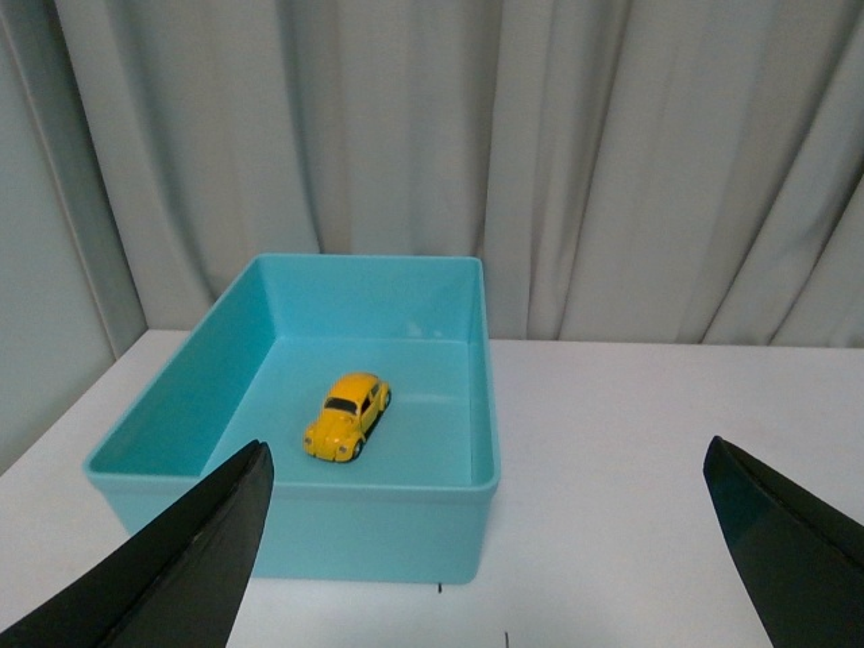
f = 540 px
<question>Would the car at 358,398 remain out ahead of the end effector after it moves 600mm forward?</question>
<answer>No.</answer>
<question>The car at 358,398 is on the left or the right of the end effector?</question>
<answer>Left.</answer>
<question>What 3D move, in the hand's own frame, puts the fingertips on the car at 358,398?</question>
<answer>67mm to the left; 195mm down; 273mm forward.</answer>
